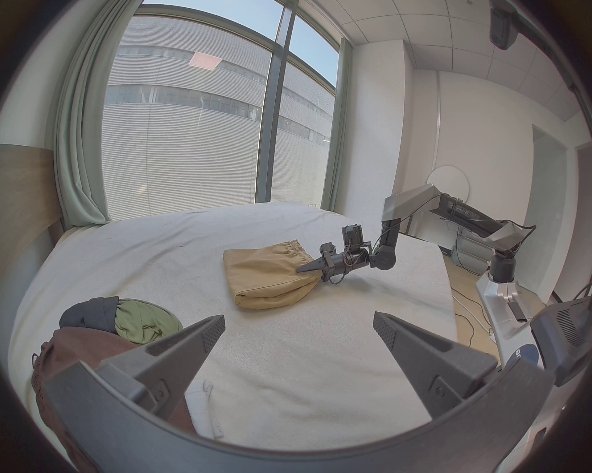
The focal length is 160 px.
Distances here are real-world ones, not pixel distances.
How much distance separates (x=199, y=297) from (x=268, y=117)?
1.551 meters

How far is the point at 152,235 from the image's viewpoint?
0.546 metres

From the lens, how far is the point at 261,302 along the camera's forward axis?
1.039 ft

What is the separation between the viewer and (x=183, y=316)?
10.39 inches

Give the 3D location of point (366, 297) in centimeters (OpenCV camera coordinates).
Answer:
(19.3, 16.5, 39.9)

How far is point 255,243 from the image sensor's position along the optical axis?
626 millimetres

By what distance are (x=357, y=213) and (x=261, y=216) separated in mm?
1468

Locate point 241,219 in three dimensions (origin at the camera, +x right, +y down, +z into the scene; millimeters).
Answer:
(-317, -101, 908)

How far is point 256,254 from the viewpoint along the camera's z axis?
475 millimetres

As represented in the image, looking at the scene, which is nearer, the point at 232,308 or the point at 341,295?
the point at 232,308

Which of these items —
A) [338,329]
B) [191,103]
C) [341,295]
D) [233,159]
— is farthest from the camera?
[233,159]

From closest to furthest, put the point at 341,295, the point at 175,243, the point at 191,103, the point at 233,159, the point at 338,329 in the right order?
the point at 338,329, the point at 341,295, the point at 175,243, the point at 191,103, the point at 233,159

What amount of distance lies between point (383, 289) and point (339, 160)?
74.33 inches

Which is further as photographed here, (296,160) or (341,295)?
(296,160)

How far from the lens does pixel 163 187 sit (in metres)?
0.918

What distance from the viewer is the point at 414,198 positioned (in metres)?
0.323

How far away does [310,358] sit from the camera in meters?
0.233

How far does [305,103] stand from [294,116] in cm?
26.5

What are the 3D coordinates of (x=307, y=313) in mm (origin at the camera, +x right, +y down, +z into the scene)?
(26, 169, 333)

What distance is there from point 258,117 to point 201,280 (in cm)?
152.6

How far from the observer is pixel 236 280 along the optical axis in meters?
0.347

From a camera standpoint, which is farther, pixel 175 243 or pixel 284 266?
pixel 175 243

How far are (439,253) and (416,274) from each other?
18.36 inches
